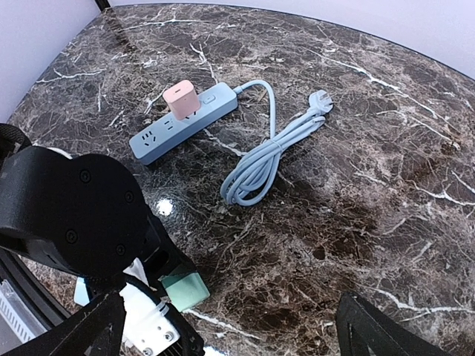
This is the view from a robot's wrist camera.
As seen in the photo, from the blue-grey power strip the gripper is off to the right.
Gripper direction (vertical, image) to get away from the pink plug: down.
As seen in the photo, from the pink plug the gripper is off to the right.
